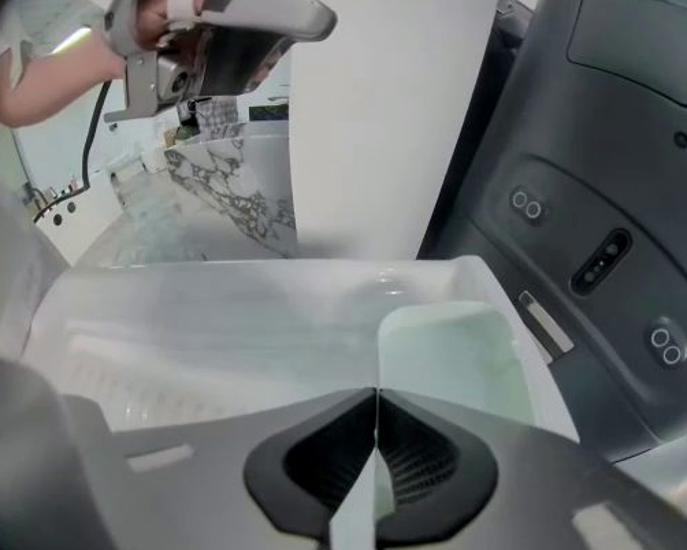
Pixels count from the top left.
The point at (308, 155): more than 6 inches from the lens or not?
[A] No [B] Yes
B
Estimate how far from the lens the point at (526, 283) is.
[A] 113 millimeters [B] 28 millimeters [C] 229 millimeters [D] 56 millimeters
C
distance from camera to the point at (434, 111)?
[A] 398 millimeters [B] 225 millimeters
B
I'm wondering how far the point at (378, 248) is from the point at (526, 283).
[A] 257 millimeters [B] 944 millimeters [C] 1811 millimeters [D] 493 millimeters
A
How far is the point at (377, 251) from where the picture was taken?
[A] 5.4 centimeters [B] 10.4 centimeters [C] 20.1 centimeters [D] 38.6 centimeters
D
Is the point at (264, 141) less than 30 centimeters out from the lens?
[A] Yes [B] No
B
